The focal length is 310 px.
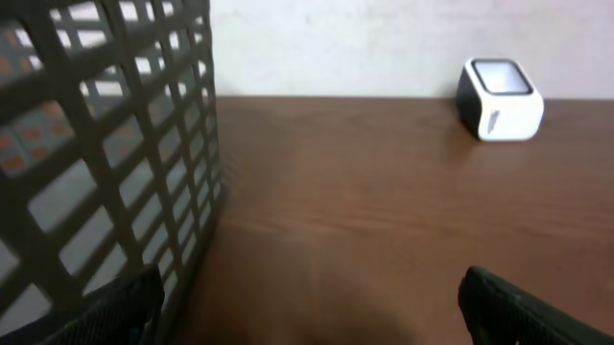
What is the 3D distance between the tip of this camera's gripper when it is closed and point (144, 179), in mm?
106

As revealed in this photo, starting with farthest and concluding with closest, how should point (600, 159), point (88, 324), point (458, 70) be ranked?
point (458, 70) > point (600, 159) > point (88, 324)

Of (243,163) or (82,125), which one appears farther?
(243,163)

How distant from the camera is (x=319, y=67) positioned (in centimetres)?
56.8

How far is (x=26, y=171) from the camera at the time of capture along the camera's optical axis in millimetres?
89

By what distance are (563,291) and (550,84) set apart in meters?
0.471

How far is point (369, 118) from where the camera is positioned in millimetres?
522

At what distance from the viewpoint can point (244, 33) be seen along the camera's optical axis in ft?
1.765

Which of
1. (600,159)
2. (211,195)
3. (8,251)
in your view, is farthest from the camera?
(600,159)

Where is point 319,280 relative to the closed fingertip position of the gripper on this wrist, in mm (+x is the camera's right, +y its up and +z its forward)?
(10, -59, 173)

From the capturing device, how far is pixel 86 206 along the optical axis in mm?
115

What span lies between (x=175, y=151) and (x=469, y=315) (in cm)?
16.9

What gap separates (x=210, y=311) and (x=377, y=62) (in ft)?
1.586

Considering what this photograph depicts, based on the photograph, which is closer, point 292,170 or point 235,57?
point 292,170

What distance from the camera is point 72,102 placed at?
0.103m

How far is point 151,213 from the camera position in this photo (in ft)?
0.542

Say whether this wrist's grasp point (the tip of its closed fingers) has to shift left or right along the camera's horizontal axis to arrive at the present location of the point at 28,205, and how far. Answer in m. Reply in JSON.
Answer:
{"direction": "left", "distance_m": 0.082}

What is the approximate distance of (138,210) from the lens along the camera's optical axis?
0.152 meters

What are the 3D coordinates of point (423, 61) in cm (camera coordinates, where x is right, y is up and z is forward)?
(20.3, 19.9, 55.5)

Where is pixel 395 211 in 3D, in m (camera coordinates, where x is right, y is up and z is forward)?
(0.093, -0.042, 0.338)

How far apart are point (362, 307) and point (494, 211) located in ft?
0.638

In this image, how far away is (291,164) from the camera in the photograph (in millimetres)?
411

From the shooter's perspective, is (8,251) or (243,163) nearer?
(8,251)

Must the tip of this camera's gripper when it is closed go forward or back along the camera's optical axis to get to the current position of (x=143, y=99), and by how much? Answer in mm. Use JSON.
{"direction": "forward", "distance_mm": 51}

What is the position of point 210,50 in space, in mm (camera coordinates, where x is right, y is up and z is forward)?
(-75, 93, 236)

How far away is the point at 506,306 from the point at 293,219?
0.262 meters

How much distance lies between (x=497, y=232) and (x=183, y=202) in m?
0.296
